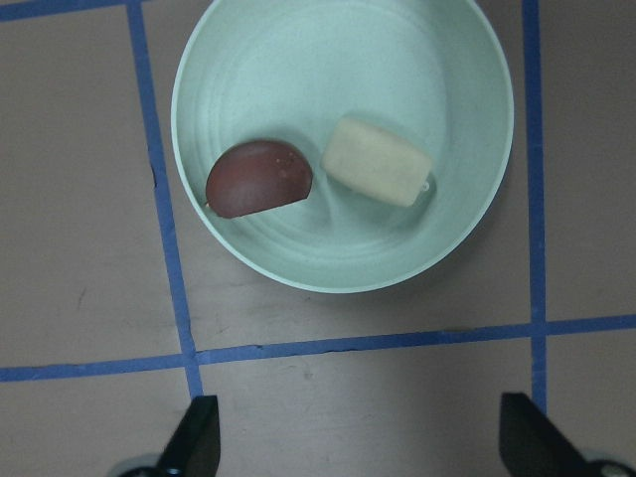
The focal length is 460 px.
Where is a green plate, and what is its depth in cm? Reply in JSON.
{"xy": [272, 69], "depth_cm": 28.3}
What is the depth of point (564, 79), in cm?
28.1
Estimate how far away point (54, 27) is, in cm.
28.8
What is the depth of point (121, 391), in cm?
33.1
